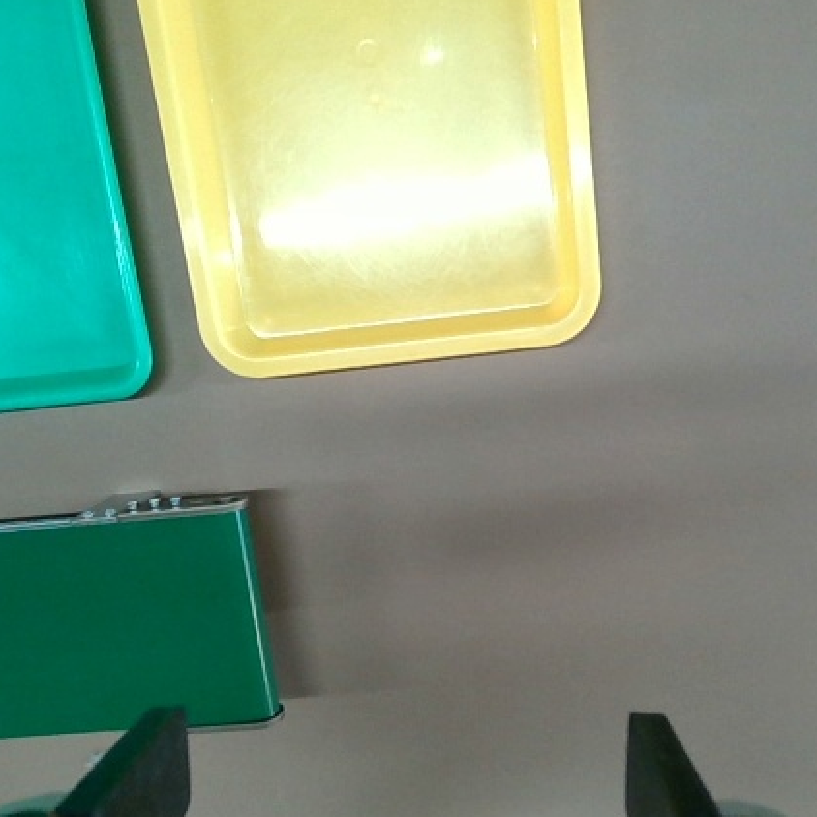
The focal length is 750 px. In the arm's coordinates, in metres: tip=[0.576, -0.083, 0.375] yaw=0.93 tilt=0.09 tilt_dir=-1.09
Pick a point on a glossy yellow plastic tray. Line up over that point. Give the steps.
Glossy yellow plastic tray: pixel (378, 153)
Going straight down, the gripper lands at: (463, 440)
Gap right in the picture ≈ -0.054 m
Gap up in the picture ≈ 0.192 m
Picture right, in the arm's axes = (cos(yaw), sin(yaw)) = (cos(0.93), sin(0.93)) = (0.598, 0.802)
Picture up, in the arm's axes = (-sin(yaw), cos(yaw)) = (-0.802, 0.598)
Move = gap right × picture right + gap up × picture up = -0.054 × (0.598, 0.802) + 0.192 × (-0.802, 0.598) = (-0.186, 0.072) m
New position = tip + move = (0.576, -0.083) + (-0.186, 0.072) = (0.390, -0.011) m
Distance to move = √((-0.186)² + 0.072²) = 0.199 m
Lined up before the move (within 0.02 m)? 0.199 ≥ 0.02, so no
